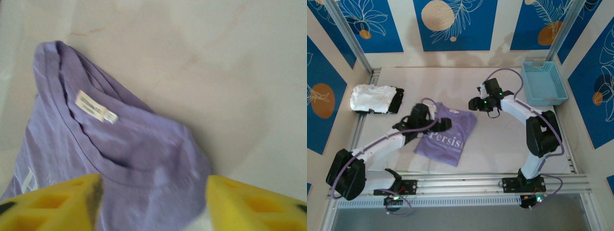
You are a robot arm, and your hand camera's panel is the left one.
1. Which side would I find the collar located at (115, 168) on relative to my fingers, left or right?
[a] left [b] right
a
2. Euclidean distance, fingertips → the little white label located at (91, 107)?
[a] 20.5 cm [b] 13.0 cm
b
3. How far should the end effector advance along its axis to be level with the collar located at (115, 168)?
[a] 1.6 cm [b] 3.6 cm [c] 0.8 cm [d] 7.7 cm
d
